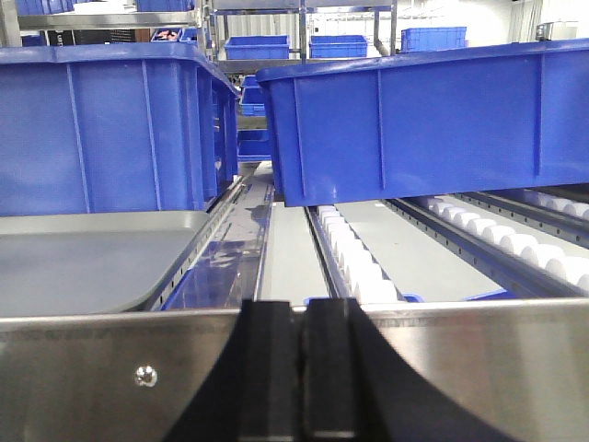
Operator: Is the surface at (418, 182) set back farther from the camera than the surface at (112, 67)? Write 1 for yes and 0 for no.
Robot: 1
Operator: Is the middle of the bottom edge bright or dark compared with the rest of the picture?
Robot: Dark, almost black
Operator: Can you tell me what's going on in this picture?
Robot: Large blue plastic bins rest on a metal frame with rows of white rollers and flat grey surfaces, with more blue containers on shelves behind them.
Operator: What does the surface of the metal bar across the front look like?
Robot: Shiny, brushed metal
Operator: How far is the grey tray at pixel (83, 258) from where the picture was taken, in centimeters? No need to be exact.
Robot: I'd say 37 centimeters.
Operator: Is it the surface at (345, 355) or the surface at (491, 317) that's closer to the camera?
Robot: I'd say the surface at (345, 355).
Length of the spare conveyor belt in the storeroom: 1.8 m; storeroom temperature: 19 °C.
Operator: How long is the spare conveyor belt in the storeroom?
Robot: 1.8 m
